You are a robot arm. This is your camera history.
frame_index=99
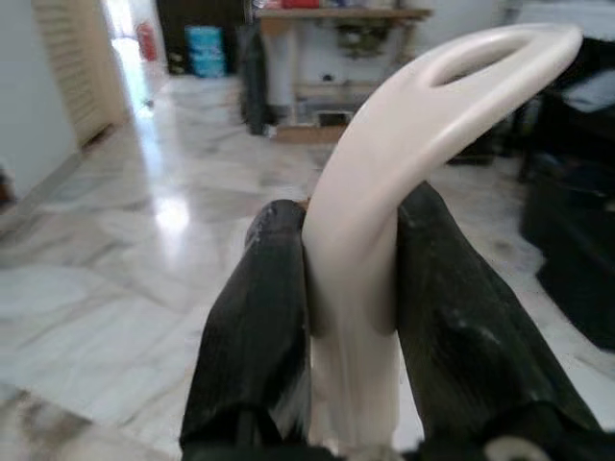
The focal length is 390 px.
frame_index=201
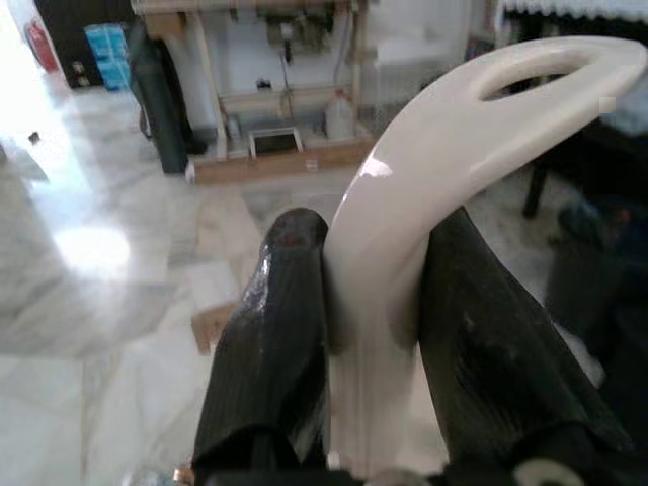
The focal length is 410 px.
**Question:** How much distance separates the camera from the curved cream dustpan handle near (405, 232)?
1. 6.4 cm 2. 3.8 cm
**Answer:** 1.

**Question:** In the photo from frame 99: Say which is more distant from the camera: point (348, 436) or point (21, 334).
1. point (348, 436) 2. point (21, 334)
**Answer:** 2.

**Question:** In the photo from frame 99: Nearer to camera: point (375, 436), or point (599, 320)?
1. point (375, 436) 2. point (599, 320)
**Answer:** 1.

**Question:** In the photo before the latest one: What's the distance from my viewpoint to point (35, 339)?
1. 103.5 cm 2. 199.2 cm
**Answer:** 1.

